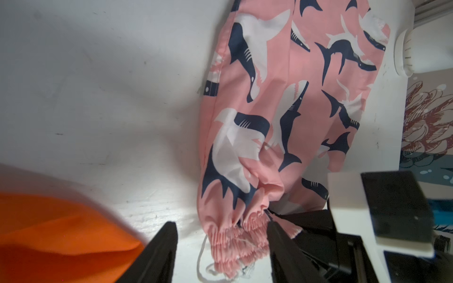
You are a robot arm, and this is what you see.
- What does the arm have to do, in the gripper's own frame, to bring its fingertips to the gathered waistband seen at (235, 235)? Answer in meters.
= right: 0.010, then down: 0.049, then forward: 0.028
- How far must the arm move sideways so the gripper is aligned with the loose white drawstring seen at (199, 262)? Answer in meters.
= left: 0.027
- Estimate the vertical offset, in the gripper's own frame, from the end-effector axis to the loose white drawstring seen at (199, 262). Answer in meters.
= down: 0.097
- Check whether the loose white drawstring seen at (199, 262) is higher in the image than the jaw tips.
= No.
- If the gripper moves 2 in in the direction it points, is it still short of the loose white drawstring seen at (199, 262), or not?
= No.
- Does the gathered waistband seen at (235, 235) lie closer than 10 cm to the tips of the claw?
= Yes.
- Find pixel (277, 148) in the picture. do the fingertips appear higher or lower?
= Lower.
